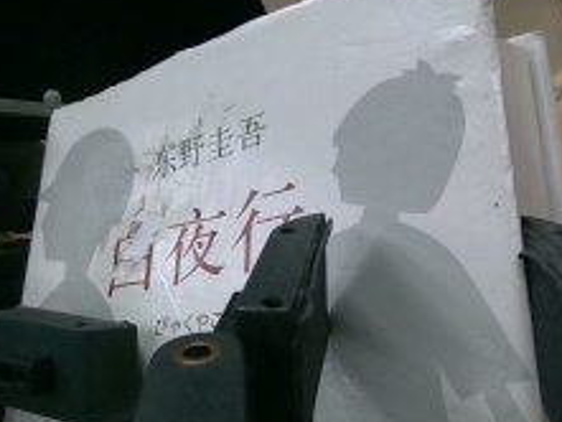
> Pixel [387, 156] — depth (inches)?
I'd estimate 3.9 inches.
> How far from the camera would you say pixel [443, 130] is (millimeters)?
Somewhere near 92 millimeters.
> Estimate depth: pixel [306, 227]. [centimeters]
9.6 centimeters.
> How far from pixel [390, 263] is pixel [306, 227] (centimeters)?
Roughly 1.6 centimeters in a straight line.
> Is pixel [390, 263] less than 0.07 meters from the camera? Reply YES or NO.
NO.
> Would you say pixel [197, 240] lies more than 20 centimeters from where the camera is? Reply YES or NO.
NO.
